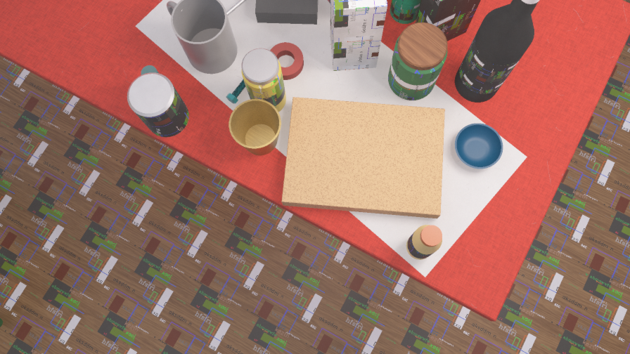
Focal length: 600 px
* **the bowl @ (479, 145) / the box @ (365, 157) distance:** 20 centimetres
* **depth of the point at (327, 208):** 99 centimetres
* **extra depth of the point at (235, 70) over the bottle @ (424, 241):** 20 centimetres
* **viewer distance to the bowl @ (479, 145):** 101 centimetres
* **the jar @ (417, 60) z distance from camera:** 91 centimetres
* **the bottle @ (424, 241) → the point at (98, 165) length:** 114 centimetres
